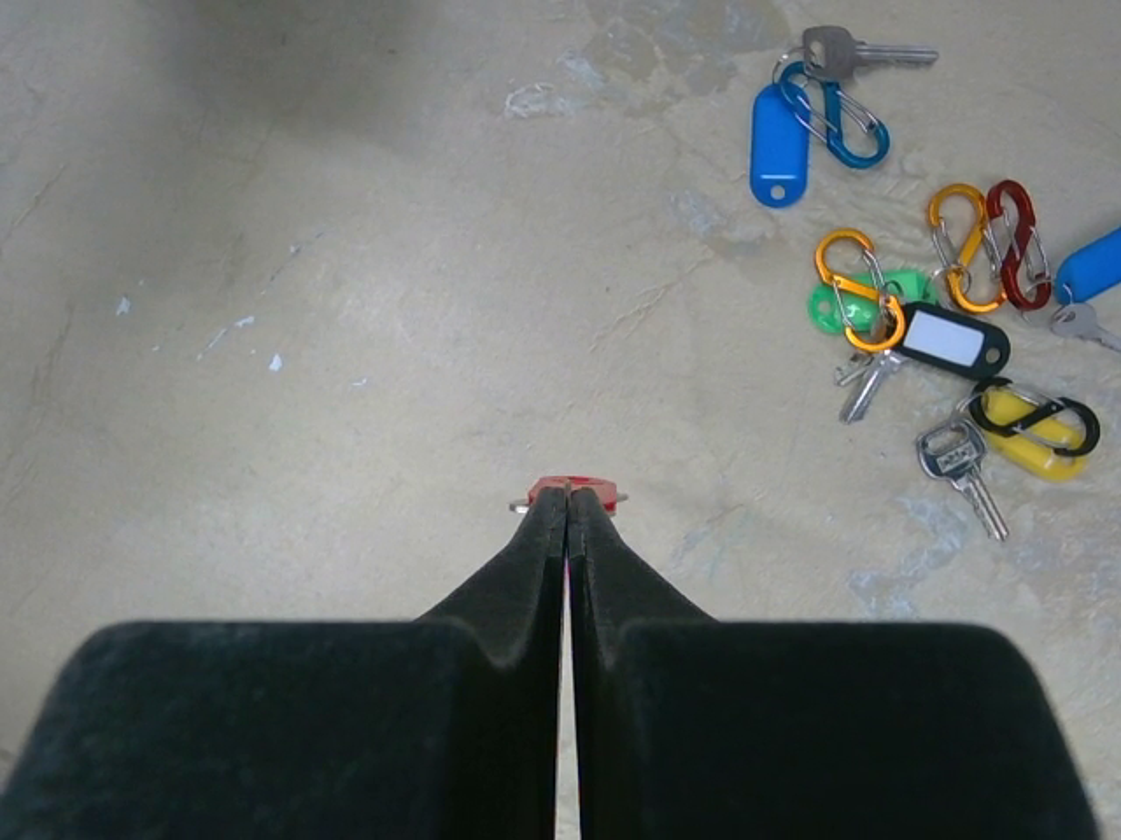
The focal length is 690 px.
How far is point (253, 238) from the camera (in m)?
0.286
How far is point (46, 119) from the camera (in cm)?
28.8
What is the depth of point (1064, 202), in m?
0.266
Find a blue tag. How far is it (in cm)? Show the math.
Position in the image: (780, 139)
Edge pixels: (779, 88), (779, 207)
Apparent size = 207 - 88 = 119 px
Physical size ~ 4.6 cm
Distance from the camera = focal length * physical size / apparent size = 690 * 4.6 / 119 = 26.7 cm
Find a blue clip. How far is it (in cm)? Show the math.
Position in the image: (838, 104)
Edge pixels: (785, 67), (880, 162)
Apparent size = sqrt((880 - 785)**2 + (162 - 67)**2) = 134 px
Physical size ~ 5.3 cm
Distance from the camera = focal length * physical size / apparent size = 690 * 5.3 / 134 = 27.3 cm
